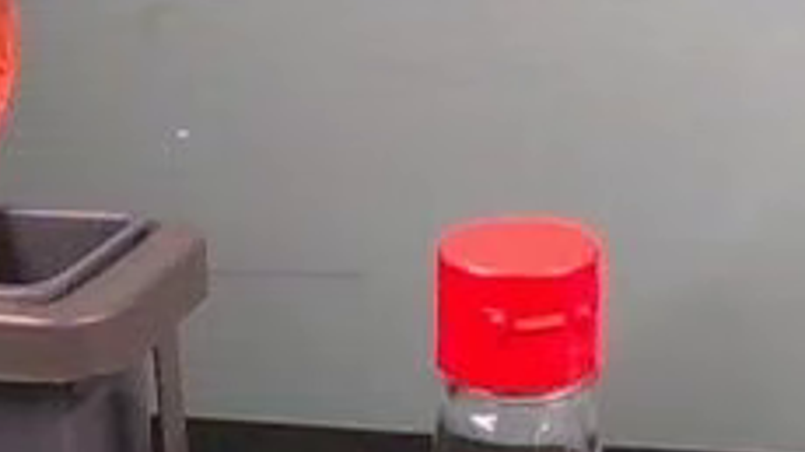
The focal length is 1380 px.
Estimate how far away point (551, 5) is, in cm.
78.1
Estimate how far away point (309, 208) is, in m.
0.852
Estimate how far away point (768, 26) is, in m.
0.763
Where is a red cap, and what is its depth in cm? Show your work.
Position in the image: (516, 282)
Edge pixels: (519, 218), (519, 394)
Size in pixels = 394 - 218 = 176 px
True size ~ 3.1 cm
Distance from the camera = focal length * true size / size in pixels = 1380 * 3.1 / 176 = 24.3 cm
